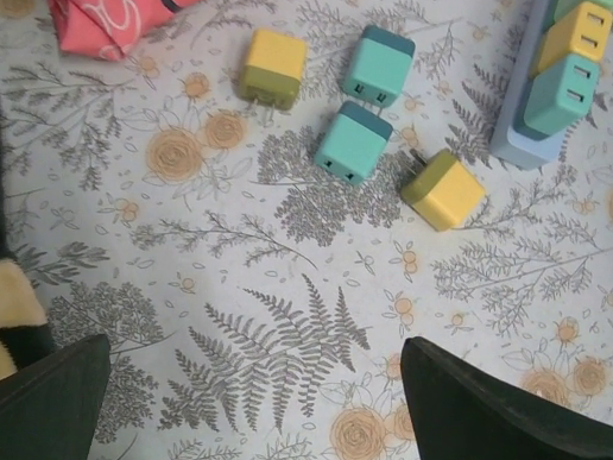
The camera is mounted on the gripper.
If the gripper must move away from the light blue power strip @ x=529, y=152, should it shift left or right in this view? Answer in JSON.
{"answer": "left"}
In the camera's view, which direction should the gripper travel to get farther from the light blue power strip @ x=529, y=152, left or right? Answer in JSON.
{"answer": "left"}
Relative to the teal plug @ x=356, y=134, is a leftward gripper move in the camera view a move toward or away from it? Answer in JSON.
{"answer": "away from"}
